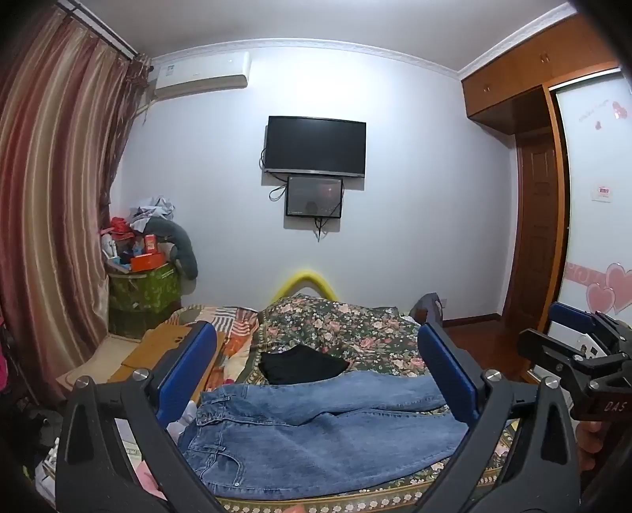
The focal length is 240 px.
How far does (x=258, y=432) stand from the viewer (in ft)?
1.24

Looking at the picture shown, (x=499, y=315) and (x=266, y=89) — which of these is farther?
(x=499, y=315)

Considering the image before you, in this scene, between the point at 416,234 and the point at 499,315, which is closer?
the point at 416,234

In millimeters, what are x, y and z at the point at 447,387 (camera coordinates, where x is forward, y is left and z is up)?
(79, -54, -55)

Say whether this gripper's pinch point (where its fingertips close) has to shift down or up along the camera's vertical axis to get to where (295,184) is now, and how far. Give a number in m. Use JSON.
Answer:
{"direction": "up", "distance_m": 0.522}

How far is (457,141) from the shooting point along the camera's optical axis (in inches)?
68.89

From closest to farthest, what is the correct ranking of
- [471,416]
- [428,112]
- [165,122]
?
[471,416]
[165,122]
[428,112]

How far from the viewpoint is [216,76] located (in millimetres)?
1345

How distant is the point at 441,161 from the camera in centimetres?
177.1

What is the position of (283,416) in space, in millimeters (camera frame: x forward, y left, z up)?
(440, 74, -350)

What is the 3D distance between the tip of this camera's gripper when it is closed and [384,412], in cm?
45.0

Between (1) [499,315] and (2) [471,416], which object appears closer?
(2) [471,416]

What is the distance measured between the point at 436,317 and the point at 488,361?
0.62 m

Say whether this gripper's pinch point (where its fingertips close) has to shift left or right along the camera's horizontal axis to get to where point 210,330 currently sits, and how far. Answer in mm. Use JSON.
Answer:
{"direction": "left", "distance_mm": 52}

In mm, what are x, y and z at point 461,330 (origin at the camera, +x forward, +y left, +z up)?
(1997, -1408, -739)

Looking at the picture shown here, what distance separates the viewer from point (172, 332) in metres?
0.85

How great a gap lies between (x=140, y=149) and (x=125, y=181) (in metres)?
0.30

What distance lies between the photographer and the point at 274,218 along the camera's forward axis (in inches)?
68.28

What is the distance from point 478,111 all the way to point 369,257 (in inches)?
66.06

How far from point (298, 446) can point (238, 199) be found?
5.356 feet

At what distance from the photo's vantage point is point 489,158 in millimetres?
1809

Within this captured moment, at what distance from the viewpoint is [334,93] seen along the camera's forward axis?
158.9 centimetres

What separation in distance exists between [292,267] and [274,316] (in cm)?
82.8

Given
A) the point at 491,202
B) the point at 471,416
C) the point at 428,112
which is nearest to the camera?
the point at 471,416

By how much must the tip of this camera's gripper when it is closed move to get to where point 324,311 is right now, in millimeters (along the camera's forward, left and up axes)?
(891, -28, -208)

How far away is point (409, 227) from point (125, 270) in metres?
2.10

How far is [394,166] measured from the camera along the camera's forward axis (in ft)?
5.72
